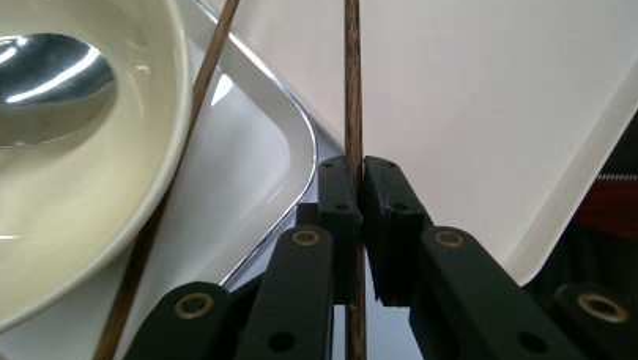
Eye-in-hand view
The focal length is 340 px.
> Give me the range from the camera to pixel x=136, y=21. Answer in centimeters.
11.2 cm
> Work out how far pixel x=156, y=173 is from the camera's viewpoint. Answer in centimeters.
8.1 cm
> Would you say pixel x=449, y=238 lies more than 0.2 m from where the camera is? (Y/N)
N
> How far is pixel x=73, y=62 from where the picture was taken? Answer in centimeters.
12.2 cm
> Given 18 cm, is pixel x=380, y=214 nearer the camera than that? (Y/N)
Y
